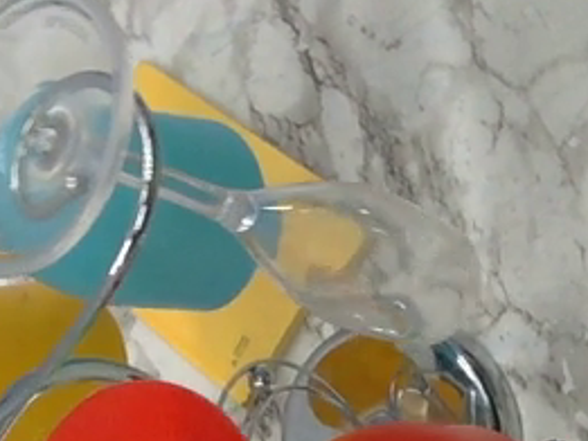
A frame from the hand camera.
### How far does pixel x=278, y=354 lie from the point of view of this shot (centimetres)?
About 55.6 centimetres.

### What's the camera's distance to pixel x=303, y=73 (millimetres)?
About 593 millimetres.

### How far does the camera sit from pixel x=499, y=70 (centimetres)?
About 52.2 centimetres.

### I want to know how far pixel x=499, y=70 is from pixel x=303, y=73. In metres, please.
About 0.133 metres.

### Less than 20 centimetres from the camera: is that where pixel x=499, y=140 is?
No.

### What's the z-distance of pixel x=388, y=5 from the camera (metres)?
About 0.568 metres.

